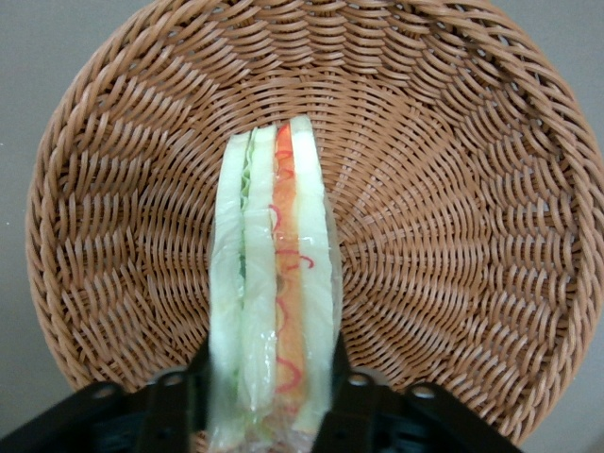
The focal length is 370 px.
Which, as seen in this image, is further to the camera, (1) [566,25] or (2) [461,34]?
(1) [566,25]

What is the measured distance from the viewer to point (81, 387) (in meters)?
0.20

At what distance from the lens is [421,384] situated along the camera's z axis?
0.11 metres

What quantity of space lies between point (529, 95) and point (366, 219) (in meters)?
0.10

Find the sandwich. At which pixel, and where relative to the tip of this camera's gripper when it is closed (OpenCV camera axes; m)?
(275, 293), offset (0.001, -0.028, -0.021)

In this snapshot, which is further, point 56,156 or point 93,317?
point 93,317

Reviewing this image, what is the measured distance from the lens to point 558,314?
0.19 m

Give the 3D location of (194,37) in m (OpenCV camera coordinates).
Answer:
(-0.053, -0.094, 0.176)

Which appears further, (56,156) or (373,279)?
(373,279)

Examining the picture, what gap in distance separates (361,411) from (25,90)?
26.6 cm

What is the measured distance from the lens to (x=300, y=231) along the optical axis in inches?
6.04

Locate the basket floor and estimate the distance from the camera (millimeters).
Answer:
(453, 237), 219 millimeters

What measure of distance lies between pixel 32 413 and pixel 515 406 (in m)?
0.32

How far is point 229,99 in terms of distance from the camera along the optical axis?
21.1 centimetres

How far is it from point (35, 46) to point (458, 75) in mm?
246

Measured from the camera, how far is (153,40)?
0.551 feet

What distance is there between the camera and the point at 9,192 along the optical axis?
237 mm

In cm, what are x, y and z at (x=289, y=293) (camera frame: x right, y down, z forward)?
(-0.6, 2.4, 14.3)

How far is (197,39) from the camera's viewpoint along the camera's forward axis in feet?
0.58
